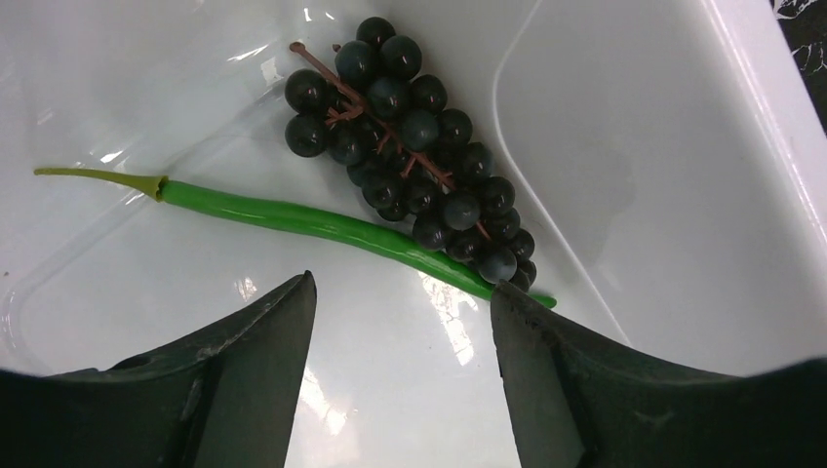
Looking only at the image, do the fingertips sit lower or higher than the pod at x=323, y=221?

The fingertips are lower in the image.

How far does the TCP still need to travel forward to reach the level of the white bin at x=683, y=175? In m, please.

0.010 m more.

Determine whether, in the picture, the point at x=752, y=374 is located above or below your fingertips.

In the picture, the point at x=752, y=374 is below the fingertips.

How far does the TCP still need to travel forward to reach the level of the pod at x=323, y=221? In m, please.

0.053 m more.

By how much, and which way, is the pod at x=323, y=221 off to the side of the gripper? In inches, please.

Should be 1.5 in to the left.

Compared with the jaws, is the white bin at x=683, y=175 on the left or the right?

The answer is right.

